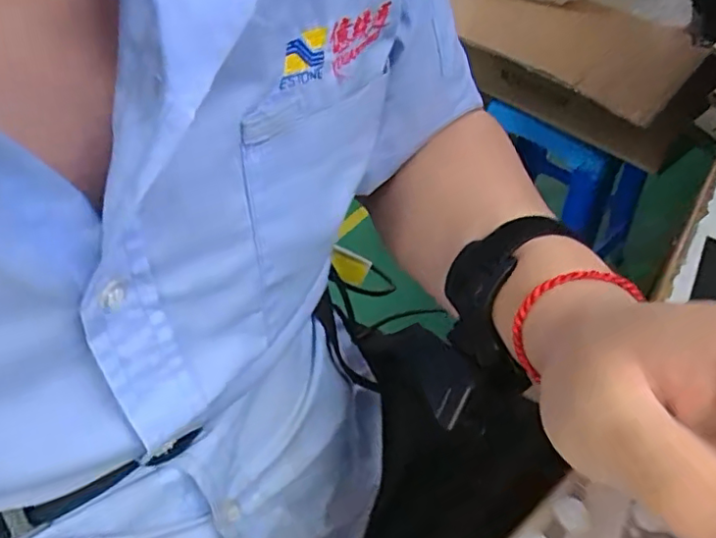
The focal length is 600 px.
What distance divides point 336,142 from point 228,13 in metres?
0.09

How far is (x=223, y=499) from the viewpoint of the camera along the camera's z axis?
0.949ft

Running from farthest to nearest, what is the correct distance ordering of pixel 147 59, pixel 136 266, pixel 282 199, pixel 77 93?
pixel 282 199 > pixel 136 266 > pixel 77 93 > pixel 147 59

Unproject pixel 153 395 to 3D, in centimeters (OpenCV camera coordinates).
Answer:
(-7.9, 4.8, 24.1)

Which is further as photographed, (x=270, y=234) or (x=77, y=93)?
(x=270, y=234)

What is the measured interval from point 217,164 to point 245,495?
17.5cm

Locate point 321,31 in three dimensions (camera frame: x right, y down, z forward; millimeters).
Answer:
(-13, -87, 215)

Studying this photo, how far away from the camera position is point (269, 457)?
318 millimetres

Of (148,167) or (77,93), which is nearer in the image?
(148,167)

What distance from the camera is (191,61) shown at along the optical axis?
157 mm

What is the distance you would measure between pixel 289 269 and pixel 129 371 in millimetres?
75

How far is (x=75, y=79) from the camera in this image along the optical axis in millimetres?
188

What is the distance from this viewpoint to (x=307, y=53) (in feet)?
0.71

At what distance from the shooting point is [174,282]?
0.755ft

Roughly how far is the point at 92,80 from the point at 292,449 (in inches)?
8.46

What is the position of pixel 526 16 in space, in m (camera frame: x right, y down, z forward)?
(0.257, -0.388, 0.882)

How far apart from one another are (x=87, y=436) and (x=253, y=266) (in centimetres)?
8.7

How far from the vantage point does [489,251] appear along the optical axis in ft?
0.93

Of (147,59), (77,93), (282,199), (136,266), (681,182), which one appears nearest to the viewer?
(147,59)

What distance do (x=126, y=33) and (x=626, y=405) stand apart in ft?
0.54

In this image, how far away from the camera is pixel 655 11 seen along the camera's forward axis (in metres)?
0.94

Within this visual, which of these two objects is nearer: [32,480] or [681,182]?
[32,480]

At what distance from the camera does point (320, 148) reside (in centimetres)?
24.1
